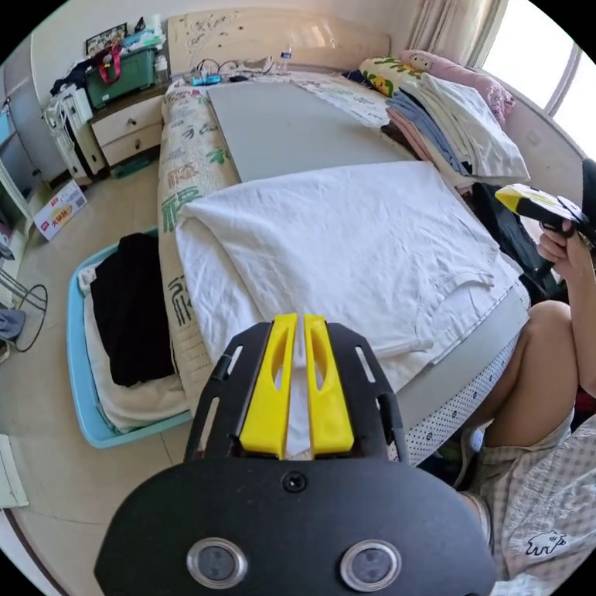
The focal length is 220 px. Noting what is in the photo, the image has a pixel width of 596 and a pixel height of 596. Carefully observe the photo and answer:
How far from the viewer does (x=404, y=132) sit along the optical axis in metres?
0.609

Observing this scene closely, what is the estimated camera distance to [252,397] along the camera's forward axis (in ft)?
0.240

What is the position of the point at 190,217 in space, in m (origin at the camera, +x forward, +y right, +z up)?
(0.379, -0.209, 0.159)

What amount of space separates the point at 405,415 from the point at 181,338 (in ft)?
1.112

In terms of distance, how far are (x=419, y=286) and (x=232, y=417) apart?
1.161ft

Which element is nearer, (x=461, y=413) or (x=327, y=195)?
(x=461, y=413)

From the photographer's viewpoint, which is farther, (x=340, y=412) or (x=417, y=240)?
(x=417, y=240)

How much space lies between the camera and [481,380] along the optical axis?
0.907 ft

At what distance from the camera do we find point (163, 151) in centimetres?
58.1

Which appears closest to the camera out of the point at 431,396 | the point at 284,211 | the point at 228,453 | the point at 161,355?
the point at 228,453

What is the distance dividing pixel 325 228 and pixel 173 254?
0.901 feet

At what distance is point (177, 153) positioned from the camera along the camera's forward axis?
1.742 feet

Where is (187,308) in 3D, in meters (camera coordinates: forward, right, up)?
(0.311, -0.171, -0.014)

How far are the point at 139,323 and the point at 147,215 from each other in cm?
101.8

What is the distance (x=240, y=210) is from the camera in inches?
14.52

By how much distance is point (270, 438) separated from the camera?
5.9 cm

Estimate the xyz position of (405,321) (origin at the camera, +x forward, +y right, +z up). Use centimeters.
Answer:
(29.8, 16.0, -3.4)

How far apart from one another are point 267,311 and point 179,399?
1.301 ft

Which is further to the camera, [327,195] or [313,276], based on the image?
[327,195]

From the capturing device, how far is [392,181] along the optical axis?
0.467 m

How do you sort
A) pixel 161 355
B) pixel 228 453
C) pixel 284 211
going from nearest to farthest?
pixel 228 453, pixel 284 211, pixel 161 355

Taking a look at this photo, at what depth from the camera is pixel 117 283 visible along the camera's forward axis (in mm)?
520

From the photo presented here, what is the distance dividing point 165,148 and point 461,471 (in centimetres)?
140.8
